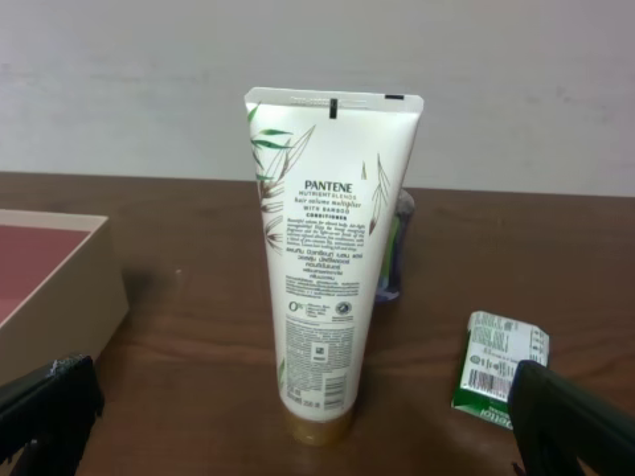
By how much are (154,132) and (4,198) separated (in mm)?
212

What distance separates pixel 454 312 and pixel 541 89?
0.349m

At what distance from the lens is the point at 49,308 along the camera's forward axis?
255 mm

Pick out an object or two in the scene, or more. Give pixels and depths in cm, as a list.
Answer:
- conditioner tube (328,258): 20.7 cm

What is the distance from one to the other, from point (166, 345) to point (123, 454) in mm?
93

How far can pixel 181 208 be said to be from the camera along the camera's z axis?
542 mm

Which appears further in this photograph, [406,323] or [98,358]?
[406,323]

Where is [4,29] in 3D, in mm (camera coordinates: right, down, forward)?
(-404, -269, 529)

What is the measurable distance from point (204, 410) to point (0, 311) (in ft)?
0.706

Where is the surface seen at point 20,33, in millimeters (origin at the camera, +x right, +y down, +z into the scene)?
(-384, -264, 531)

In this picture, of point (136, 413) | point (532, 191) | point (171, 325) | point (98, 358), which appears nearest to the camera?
point (136, 413)

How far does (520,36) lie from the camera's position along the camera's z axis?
0.527m

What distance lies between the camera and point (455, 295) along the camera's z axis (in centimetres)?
41.1

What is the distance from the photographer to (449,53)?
21.16 inches

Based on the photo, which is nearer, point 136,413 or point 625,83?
point 136,413

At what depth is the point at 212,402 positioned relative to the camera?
0.962ft

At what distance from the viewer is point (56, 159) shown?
0.614m

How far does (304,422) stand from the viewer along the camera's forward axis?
0.260 meters
